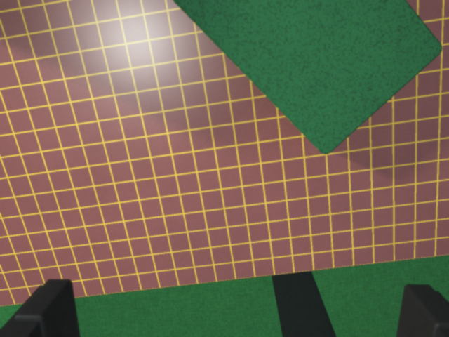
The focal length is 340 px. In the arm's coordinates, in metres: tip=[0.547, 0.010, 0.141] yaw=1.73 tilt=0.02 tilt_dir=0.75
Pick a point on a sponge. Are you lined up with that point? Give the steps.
Sponge: at (320, 55)
Where the gripper would land: (234, 201)
Gap right in the image: about 0.040 m
Gap up in the image: about 0.084 m
Image right, in the arm's axes = (cos(yaw), sin(yaw)) = (cos(1.73), sin(1.73)) = (-0.159, 0.987)
Image up, in the arm's axes = (-sin(yaw), cos(yaw)) = (-0.987, -0.159)
Move = gap right * image right + gap up * image up = 0.040 * (-0.159, 0.987) + 0.084 * (-0.987, -0.159) = (-0.089, 0.026) m
Target = tip + move = (0.547, 0.010) + (-0.089, 0.026) = (0.458, 0.036) m
Length of the move = sqrt((-0.089)^2 + 0.026^2) = 0.093 m
Lined up (within 0.02 m)? 0.093 >= 0.02, so no
